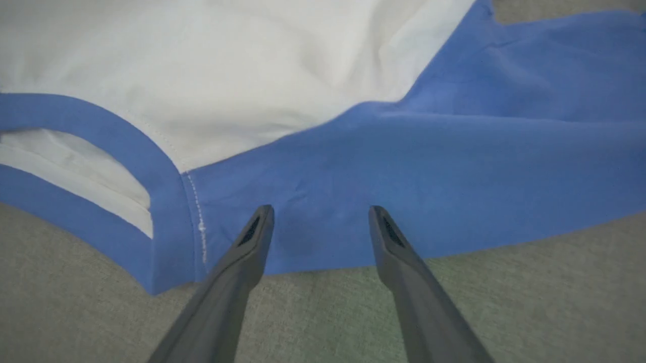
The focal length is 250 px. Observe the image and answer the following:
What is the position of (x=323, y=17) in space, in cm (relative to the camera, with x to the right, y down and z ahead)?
(0.1, -8.8, 13.2)

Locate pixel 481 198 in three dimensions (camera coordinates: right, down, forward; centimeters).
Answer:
(7.3, 0.8, 11.3)

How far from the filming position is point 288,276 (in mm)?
114

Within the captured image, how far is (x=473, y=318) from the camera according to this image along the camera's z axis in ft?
0.35

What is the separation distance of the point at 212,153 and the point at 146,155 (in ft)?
0.10

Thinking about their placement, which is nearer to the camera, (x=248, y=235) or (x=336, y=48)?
(x=248, y=235)

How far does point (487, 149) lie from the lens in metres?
0.11

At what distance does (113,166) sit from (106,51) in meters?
0.07

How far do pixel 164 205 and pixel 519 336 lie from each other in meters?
0.17

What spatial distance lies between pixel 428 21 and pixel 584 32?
0.09 metres

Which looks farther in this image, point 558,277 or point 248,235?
point 558,277

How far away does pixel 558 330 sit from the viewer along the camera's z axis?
0.11 meters

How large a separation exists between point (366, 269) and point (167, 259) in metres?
0.09

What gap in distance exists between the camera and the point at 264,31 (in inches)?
4.95

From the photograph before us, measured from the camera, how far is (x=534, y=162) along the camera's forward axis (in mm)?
111

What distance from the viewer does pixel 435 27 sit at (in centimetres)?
12.2

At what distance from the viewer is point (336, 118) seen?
112mm

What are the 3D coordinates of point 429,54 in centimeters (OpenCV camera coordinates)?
(5.3, -6.3, 12.2)

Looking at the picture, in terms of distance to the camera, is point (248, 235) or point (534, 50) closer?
point (248, 235)

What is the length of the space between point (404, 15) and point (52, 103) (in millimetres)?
191

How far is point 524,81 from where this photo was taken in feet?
0.39
